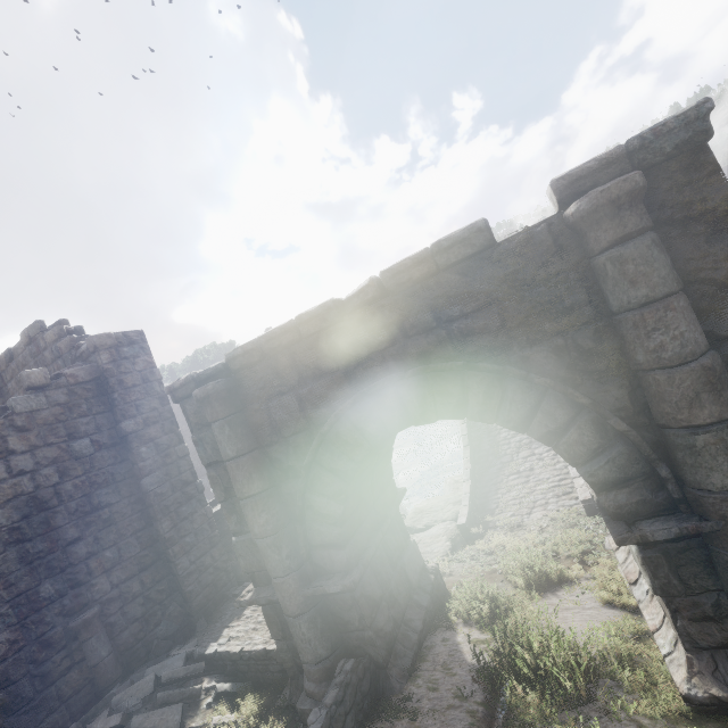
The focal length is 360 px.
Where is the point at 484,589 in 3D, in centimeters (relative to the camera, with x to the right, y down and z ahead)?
(225, 423, 682)

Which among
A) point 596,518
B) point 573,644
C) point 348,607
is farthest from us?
point 596,518

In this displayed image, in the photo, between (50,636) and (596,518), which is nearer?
(50,636)

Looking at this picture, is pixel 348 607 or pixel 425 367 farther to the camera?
pixel 348 607

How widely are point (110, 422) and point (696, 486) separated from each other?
10688mm

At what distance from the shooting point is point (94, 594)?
24.5ft

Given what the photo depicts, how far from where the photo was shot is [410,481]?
24.0 metres

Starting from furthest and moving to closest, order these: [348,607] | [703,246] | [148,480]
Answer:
1. [148,480]
2. [348,607]
3. [703,246]

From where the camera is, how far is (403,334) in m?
4.68

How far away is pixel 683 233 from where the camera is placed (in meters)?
3.55

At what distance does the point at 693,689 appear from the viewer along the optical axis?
3.82 metres

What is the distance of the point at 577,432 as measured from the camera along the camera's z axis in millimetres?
4074

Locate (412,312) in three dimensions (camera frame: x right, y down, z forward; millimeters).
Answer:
(610, -653, 4594)

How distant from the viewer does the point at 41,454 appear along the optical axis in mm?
7504

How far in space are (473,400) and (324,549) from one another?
10.6ft

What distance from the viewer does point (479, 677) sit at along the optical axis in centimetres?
493

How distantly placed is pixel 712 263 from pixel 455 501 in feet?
43.6

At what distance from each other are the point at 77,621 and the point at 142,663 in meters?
1.74

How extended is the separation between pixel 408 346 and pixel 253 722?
625 cm

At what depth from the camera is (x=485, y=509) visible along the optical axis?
13.3 metres

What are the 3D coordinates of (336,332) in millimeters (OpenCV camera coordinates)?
(-383, -429, 4996)

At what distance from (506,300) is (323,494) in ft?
12.0

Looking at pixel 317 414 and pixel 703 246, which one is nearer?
pixel 703 246
